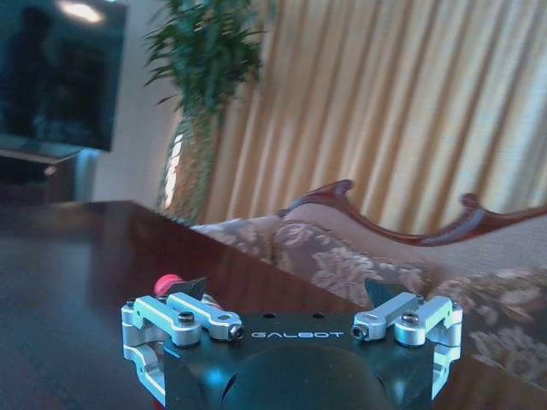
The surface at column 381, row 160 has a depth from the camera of 210 cm.
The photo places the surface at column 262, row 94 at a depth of 254 cm.
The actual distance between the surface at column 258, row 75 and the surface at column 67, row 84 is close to 119 cm.
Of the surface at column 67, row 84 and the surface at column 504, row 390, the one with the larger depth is the surface at column 67, row 84.
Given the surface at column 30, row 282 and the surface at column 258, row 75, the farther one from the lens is the surface at column 258, row 75.
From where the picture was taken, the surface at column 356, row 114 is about 218 cm away.
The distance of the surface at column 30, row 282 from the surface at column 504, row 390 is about 56 cm.
